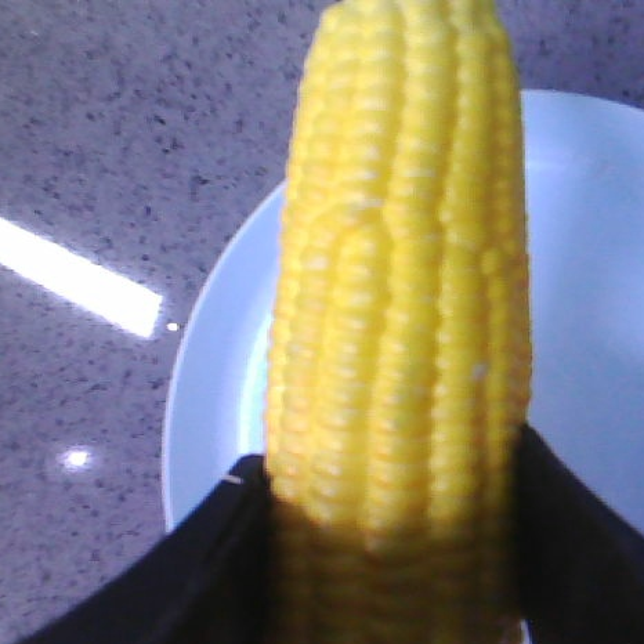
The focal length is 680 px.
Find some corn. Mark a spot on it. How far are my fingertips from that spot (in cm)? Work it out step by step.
Where the fingertips would meet: at (400, 502), depth ~ 11.7 cm
Corn: at (401, 358), depth ~ 9.4 cm
Forward = object depth - fingertip depth = 9.4 - 11.7 = -2.3 cm
Right of the fingertips ~ 0.0 cm
Down from the fingertips ~ -2.6 cm
Straight-line distance = sqrt(forward**2 + right**2 + down**2) = sqrt((-2.3)**2 + 0.0**2 + (-2.6)**2) = 3.5 cm
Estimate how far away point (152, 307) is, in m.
0.246
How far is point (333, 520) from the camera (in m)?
0.092
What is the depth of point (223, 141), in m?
0.242
